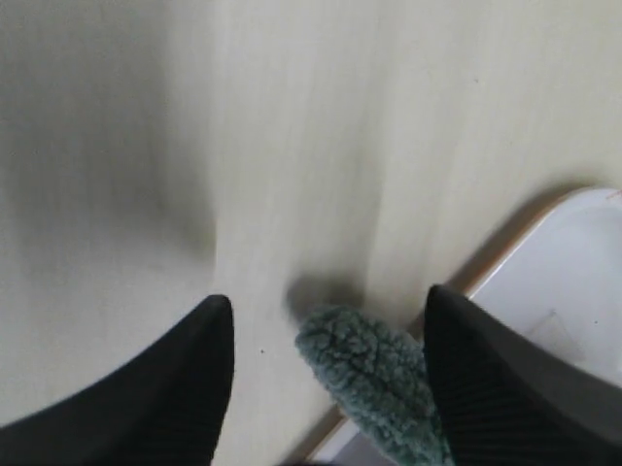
Operator: For this image, determine the depth of the point at <451, 248>.
Robot: 17.0 centimeters
Operator: What distance separates the point at <592, 354> from the camera?
Robot: 21.7 centimeters
Operator: Can you tell how far the green scarf located at <374, 380> is from the camera?
Robot: 13.9 centimeters
Operator: The point at <384, 238> is how far from the camera?
Robot: 16.0 centimeters
Operator: By what amount is the point at <402, 139> deeper than the point at <26, 254>?
Robot: 2.1 centimeters
Operator: Depth to the point at <141, 270>, please.
Robot: 13.7 centimeters
Operator: Find the distance between the point at <277, 209> and the camera.
Robot: 14.3 centimeters
